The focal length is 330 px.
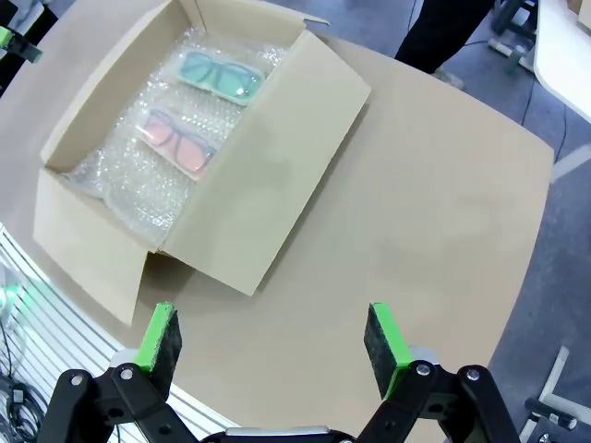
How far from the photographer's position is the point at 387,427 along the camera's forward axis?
0.250 feet

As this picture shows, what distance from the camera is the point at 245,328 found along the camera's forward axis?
422 millimetres

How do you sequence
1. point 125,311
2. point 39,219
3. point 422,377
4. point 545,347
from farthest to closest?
point 545,347
point 39,219
point 125,311
point 422,377

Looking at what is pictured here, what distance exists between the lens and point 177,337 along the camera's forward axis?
0.134 meters

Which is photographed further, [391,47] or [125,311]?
[391,47]

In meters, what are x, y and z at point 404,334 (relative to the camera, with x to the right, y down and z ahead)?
(0.142, 0.139, 0.405)

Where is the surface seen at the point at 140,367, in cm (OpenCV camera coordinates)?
(-5.2, 4.7, 9.7)

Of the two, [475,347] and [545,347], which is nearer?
[475,347]

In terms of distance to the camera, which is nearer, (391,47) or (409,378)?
(409,378)

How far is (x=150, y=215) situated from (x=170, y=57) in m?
0.289

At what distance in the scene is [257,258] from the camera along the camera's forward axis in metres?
0.405

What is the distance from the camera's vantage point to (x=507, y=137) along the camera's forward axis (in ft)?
1.476

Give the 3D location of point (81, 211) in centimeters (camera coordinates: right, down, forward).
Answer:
(-27.2, -2.1, 36.4)

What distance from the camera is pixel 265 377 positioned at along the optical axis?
408 mm

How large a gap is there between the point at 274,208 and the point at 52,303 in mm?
419

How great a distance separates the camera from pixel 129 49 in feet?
1.411

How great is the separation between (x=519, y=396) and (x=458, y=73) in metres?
1.601

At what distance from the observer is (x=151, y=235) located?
40.8cm

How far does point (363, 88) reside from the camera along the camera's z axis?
445mm

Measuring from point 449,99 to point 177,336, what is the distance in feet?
1.689

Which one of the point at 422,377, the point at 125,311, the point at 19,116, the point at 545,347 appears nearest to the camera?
the point at 422,377

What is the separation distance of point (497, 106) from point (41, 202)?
1830mm

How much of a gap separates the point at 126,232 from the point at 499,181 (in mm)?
517
